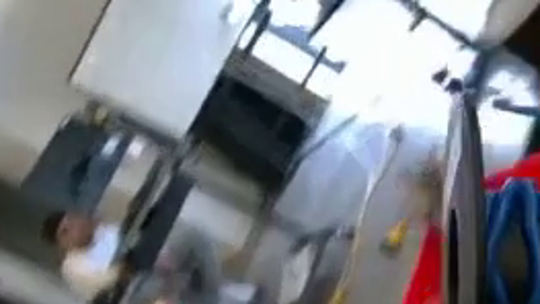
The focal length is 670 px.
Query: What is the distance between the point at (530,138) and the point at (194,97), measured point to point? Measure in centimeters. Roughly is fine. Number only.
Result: 362
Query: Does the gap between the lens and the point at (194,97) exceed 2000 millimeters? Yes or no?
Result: yes
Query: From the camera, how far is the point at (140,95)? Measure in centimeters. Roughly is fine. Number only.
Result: 410
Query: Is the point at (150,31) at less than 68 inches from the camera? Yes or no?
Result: no
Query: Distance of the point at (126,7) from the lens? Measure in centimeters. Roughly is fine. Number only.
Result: 412
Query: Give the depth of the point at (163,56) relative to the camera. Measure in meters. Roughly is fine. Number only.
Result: 4.13
